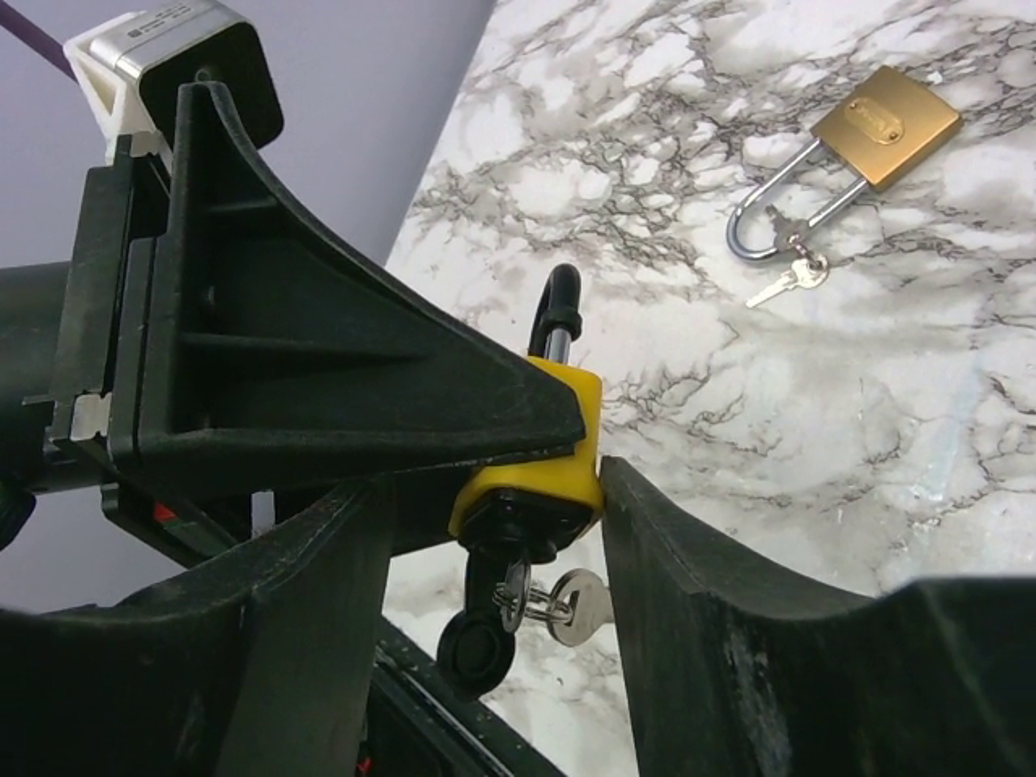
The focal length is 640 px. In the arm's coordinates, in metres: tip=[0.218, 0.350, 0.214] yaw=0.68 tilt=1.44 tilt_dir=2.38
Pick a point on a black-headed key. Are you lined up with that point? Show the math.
Black-headed key: pixel (481, 640)
Where the gripper would land, going straight down: (496, 475)
Offset right in the picture ~ -0.027 m
Offset up in the picture ~ -0.031 m
Picture right, in the arm's axes = (cos(yaw), sin(yaw)) = (cos(0.68), sin(0.68)) = (0.778, 0.629)
Picture up, in the arm's axes = (-sin(yaw), cos(yaw)) = (-0.629, 0.778)
Move = offset right * picture right + offset up * picture up = -0.027 * (0.778, 0.629) + (-0.031) * (-0.629, 0.778) = (-0.002, -0.041) m
Target = tip + move = (0.218, 0.350) + (-0.002, -0.041) = (0.216, 0.309) m
Distance to move = sqrt((-0.002)**2 + (-0.041)**2) = 0.041 m
Lined up (within 0.02 m)? 0.041 >= 0.02, so no
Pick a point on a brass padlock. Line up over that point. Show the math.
Brass padlock: pixel (881, 128)
Where the gripper would land, going straight down: (496, 475)
Offset right in the picture ~ 0.090 m
Offset up in the picture ~ 0.209 m
Picture right, in the arm's axes = (cos(yaw), sin(yaw)) = (cos(0.68), sin(0.68)) = (0.778, 0.629)
Picture up, in the arm's axes = (-sin(yaw), cos(yaw)) = (-0.629, 0.778)
Move = offset right * picture right + offset up * picture up = 0.090 * (0.778, 0.629) + 0.209 * (-0.629, 0.778) = (-0.061, 0.219) m
Target = tip + move = (0.218, 0.350) + (-0.061, 0.219) = (0.157, 0.569) m
Distance to move = sqrt((-0.061)**2 + 0.219**2) = 0.227 m
Lined up before the move (within 0.02 m)? 0.227 >= 0.02, so no
